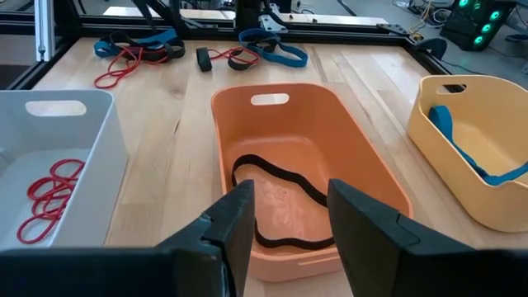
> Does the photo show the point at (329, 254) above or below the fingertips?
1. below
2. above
1
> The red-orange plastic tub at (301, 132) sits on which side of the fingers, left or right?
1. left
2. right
2
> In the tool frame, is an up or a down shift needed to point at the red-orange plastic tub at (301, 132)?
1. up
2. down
2
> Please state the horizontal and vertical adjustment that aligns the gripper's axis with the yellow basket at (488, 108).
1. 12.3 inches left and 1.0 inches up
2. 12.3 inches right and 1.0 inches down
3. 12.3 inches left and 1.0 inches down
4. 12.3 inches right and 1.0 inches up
2
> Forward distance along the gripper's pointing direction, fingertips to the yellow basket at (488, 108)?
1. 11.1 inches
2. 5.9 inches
1
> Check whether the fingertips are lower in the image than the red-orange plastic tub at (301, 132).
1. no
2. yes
2
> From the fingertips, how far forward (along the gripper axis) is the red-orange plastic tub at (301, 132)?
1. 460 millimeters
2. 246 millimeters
2
